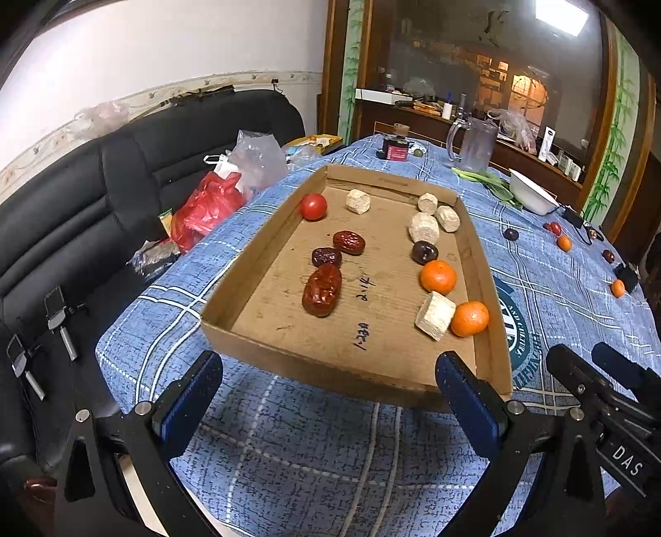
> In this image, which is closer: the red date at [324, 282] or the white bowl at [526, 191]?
The red date.
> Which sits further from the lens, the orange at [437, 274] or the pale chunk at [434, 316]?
The orange.
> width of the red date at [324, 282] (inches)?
1.0 in.
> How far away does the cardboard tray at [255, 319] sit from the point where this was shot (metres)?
0.188 m.
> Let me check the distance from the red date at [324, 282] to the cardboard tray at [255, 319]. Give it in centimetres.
6.1 cm.
